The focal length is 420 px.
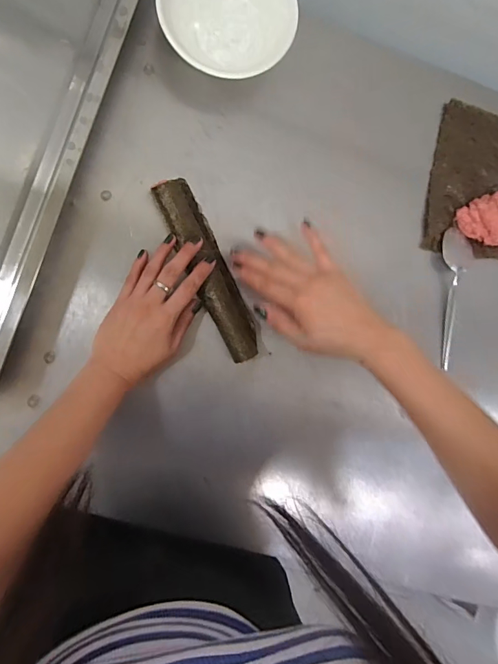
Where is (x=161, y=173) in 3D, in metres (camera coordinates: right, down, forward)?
(-0.098, -0.176, 0.431)

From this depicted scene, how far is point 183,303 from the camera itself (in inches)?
16.24

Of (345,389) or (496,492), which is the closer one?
(496,492)

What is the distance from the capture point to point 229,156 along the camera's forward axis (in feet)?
1.47

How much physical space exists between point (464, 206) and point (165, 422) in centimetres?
43.5

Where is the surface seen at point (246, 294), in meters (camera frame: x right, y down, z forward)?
(-0.005, -0.045, 0.464)

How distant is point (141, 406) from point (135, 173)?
0.812 ft

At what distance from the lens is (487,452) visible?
373mm

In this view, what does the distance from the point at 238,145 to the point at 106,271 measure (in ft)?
0.67

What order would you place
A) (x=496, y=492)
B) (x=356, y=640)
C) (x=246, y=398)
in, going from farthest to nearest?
(x=246, y=398)
(x=496, y=492)
(x=356, y=640)

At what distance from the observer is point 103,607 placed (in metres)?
0.36

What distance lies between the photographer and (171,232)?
42.3cm

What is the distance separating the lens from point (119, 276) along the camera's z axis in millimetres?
430

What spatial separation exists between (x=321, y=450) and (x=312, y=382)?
0.08 m

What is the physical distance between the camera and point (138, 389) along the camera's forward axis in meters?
0.44

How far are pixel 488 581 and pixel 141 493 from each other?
418 millimetres

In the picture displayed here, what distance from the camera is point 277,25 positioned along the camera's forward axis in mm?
404

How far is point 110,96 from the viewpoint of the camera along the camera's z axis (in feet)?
1.33

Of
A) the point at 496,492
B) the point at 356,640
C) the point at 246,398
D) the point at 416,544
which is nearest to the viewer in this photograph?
the point at 356,640

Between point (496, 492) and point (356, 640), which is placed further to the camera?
point (496, 492)

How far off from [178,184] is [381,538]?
0.46 meters

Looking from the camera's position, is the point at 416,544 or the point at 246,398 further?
the point at 416,544

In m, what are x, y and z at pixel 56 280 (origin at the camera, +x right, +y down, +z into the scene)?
(-0.203, -0.055, 0.415)
